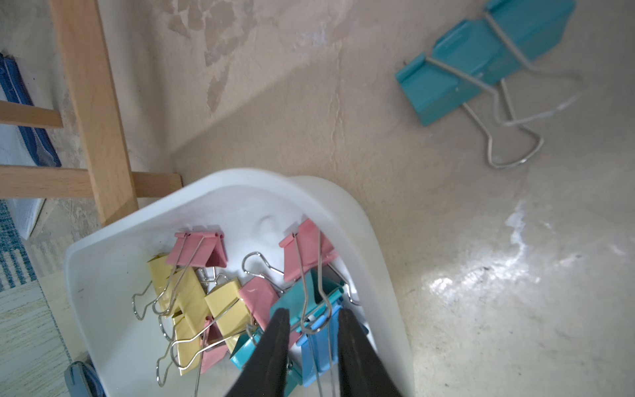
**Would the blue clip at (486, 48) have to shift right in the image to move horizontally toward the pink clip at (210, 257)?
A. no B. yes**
A. no

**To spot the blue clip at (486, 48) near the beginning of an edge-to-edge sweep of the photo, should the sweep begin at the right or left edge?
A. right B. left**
A. right

